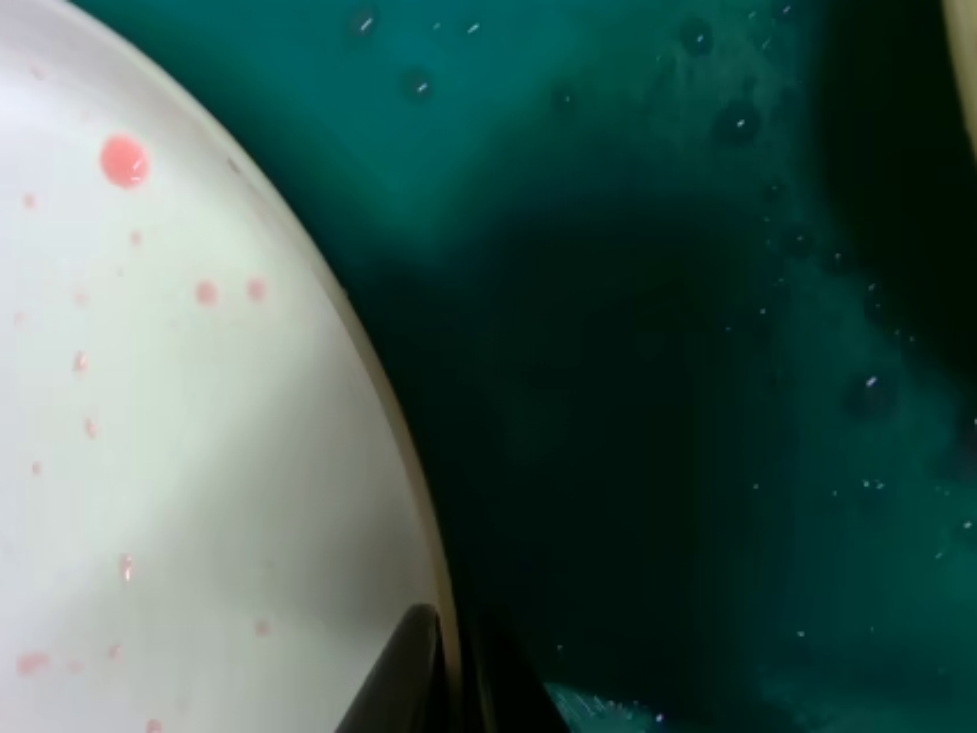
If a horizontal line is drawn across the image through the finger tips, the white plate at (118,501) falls above it.
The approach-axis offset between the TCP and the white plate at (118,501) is 0.7 inches.
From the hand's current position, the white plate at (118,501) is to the left.
